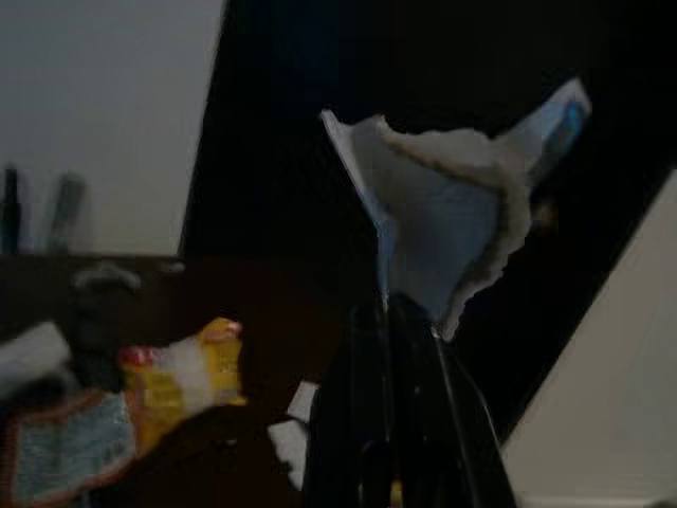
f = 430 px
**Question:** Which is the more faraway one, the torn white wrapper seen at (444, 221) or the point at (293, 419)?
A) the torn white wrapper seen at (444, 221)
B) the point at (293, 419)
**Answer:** B)

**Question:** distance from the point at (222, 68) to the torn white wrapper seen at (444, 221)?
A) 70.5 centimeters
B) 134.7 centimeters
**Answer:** A)

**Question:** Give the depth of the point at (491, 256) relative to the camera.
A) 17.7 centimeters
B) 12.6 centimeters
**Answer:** B)

